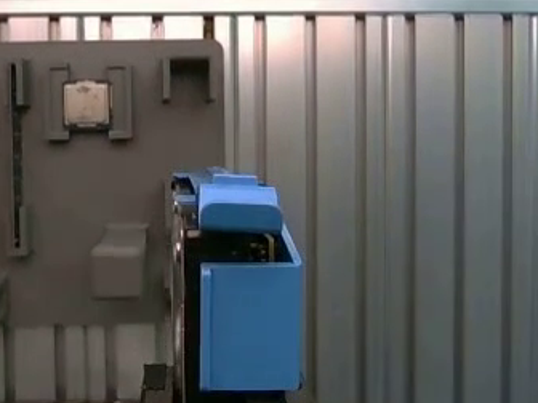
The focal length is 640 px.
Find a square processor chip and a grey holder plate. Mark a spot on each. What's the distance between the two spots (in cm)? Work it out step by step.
Square processor chip: pixel (87, 103), depth ≈ 47.1 cm
Grey holder plate: pixel (40, 235), depth ≈ 48.5 cm
Gap in the image plane ≈ 10.8 cm
Depth gap = 48.5 − 47.1 = 1.4 cm
Distance = √(gap in the image plane² + depth gap²) = √(10.8² + 1.4²) = 10.9 cm
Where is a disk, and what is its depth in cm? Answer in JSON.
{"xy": [248, 307], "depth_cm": 11.7}
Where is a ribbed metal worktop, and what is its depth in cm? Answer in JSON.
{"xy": [481, 235], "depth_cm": 50.5}
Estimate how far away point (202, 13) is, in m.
0.49
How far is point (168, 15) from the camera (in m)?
0.49
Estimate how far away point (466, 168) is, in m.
0.50
